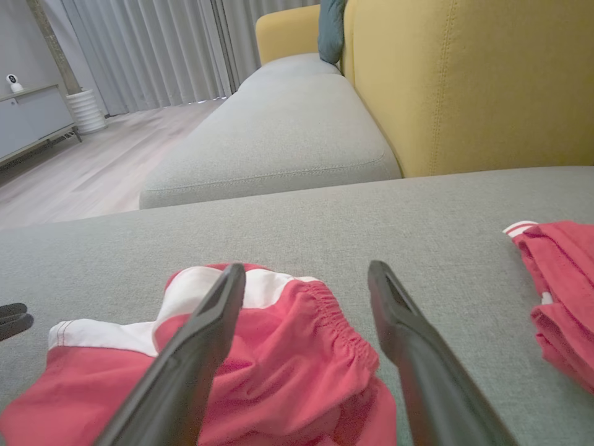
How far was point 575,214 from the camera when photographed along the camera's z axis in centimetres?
28.9

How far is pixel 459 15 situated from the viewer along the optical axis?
1.384 feet

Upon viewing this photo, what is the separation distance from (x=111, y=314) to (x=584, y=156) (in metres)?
0.712

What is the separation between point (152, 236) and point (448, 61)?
47.6cm

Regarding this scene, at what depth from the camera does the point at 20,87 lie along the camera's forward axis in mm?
2538

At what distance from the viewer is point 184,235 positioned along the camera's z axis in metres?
0.362

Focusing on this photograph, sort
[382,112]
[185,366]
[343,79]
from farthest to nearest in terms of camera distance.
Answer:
[343,79] > [382,112] > [185,366]

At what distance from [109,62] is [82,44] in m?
0.304

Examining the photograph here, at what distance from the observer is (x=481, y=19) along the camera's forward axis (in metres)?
0.412

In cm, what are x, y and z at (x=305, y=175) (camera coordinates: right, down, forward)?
(1.6, -9.1, 59.7)

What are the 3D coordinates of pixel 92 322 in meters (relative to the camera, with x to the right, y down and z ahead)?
(-0.160, 0.078, 0.233)

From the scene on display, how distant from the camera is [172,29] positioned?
3.318m

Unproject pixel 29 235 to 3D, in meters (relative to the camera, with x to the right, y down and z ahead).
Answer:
(-0.409, 0.018, 0.461)

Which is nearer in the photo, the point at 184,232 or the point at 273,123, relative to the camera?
the point at 184,232

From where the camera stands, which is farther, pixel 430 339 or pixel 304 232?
pixel 304 232

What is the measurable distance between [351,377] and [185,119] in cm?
314.9

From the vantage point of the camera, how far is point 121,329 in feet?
0.729

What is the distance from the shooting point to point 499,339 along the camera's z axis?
0.187 m

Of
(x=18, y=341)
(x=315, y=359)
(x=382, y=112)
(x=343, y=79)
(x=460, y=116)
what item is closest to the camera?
(x=315, y=359)

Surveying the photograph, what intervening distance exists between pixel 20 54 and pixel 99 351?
143.63 inches

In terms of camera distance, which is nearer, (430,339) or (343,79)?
(430,339)

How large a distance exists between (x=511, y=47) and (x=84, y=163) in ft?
8.349

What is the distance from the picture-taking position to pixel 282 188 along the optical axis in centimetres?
60.3
